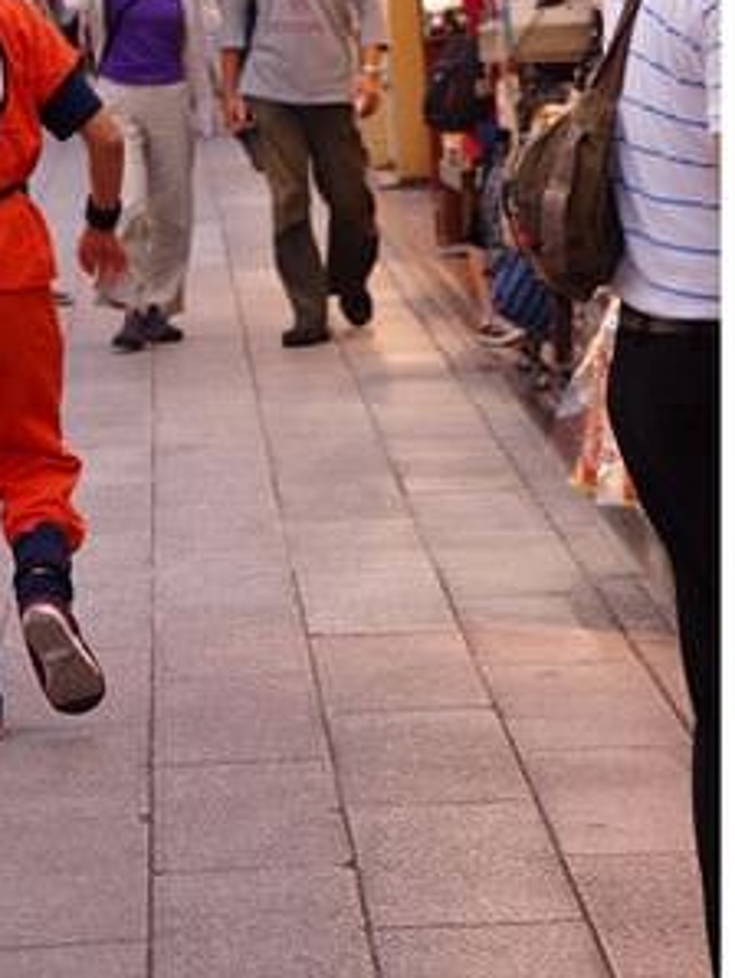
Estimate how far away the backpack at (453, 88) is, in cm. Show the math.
Opposite edges: (457, 28), (457, 134)
Real size ≈ 38.0 cm
Size in pixels = 134 − 28 = 106 px
Focal length ≈ 3170 px
Distance = focal length × real size ÷ size in pixels = 3170 × 38.0 ÷ 106 = 1136.4 cm
